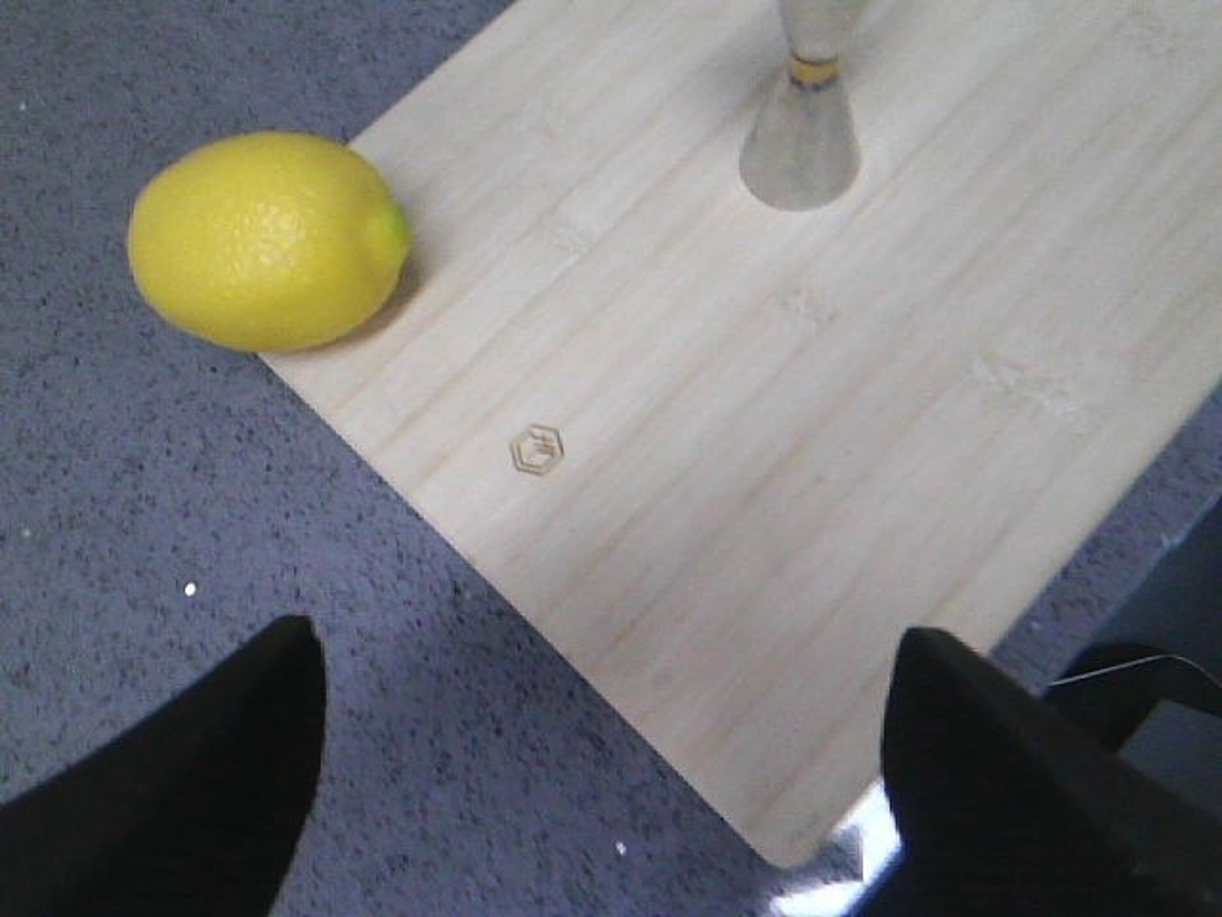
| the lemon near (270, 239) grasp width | 8.2 cm. |
